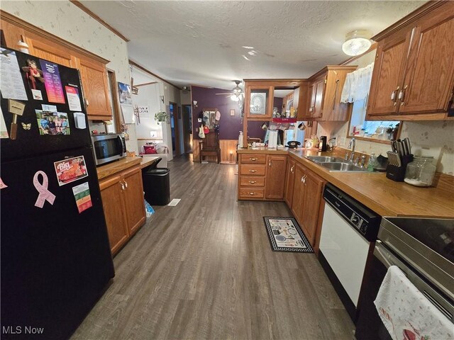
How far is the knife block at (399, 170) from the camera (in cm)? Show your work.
Endpoints: (396, 153), (396, 181)
Physical size ≈ 22.9 cm
Size in the image = 181 − 153 = 28 px
Focal length ≈ 180 px
Depth = focal length × physical size / size in the image = 180 × 22.9 / 28 = 147.2 cm
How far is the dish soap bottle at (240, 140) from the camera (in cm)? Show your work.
Endpoints: (240, 131), (240, 148)
Physical size ≈ 33.7 cm
Size in the image = 148 − 131 = 17 px
Depth = focal length × physical size / size in the image = 180 × 33.7 / 17 = 356.8 cm
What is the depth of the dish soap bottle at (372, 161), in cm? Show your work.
Endpoints: (373, 153), (370, 171)
Physical size ≈ 18.8 cm
Size in the image = √((373 − 370)² + (171 − 153)²) = 18 px
Depth = focal length × physical size / size in the image = 180 × 18.8 / 18 = 188.0 cm
